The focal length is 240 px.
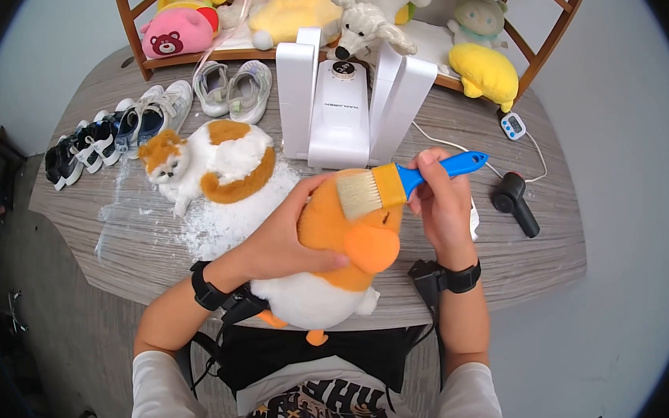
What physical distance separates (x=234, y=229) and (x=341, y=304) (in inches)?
7.86

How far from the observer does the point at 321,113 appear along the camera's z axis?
13.71 inches

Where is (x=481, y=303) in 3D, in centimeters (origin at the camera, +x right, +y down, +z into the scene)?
(20.7, 13.5, 27.9)

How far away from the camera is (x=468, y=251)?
9.82 inches

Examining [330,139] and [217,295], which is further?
[330,139]

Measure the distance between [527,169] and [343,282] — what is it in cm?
55.5

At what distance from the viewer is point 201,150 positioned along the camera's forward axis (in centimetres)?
33.3

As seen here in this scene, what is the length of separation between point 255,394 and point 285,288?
0.27 m

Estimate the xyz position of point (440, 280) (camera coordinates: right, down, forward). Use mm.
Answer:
(136, 93, 283)

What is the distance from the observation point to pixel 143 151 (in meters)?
0.25

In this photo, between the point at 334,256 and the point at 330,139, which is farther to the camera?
the point at 330,139

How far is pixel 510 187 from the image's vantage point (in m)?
0.38

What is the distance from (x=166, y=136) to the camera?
262 mm

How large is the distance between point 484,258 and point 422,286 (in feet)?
0.64

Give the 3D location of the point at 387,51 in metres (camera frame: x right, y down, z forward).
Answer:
(0.077, -0.226, 0.291)

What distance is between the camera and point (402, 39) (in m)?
0.23

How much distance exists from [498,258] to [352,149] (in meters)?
0.35

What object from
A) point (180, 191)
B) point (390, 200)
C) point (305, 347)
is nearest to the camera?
point (390, 200)

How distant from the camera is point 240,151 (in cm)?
34.5

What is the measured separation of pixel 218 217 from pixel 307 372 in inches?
11.35

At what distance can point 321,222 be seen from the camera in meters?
0.24

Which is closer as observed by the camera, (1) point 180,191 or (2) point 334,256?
(2) point 334,256

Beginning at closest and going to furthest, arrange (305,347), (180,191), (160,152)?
1. (160,152)
2. (180,191)
3. (305,347)
